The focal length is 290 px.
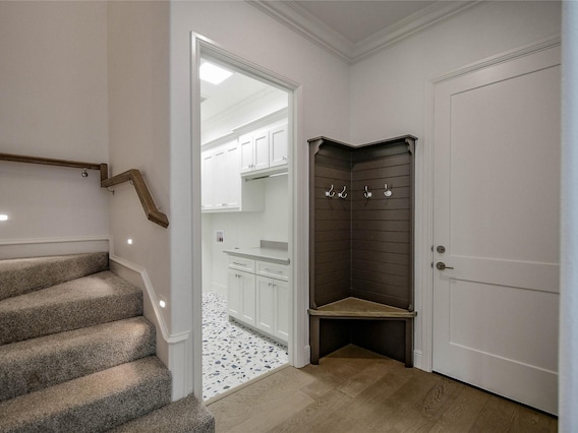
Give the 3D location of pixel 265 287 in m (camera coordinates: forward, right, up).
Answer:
(3.09, -0.27, -0.77)

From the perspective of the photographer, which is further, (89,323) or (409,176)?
(409,176)

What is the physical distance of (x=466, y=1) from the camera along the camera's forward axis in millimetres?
2259

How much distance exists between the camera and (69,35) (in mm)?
2606

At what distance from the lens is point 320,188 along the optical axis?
266 centimetres

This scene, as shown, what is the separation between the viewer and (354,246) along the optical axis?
117 inches

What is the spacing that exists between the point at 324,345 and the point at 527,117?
2.40 m

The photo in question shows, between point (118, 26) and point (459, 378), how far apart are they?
421 cm

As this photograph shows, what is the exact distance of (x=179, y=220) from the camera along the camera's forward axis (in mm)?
1764

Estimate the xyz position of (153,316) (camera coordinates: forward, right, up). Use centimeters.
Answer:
(192, -94, -69)

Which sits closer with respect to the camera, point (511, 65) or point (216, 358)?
point (511, 65)

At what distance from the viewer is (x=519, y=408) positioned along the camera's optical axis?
6.65 ft

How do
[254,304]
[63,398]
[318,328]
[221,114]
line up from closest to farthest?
1. [63,398]
2. [318,328]
3. [254,304]
4. [221,114]

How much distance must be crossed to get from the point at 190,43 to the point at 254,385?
249 cm

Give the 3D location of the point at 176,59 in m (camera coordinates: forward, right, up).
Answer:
(1.75, -0.71, 0.98)

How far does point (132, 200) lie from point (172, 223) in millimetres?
783

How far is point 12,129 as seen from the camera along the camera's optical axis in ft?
7.65

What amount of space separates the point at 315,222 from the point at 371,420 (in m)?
1.49

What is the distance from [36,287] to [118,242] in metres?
0.68

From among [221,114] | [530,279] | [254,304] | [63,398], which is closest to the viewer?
[63,398]

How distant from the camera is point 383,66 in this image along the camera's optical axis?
280cm

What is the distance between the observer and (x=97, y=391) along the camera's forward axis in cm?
148

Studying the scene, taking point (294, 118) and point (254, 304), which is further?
point (254, 304)
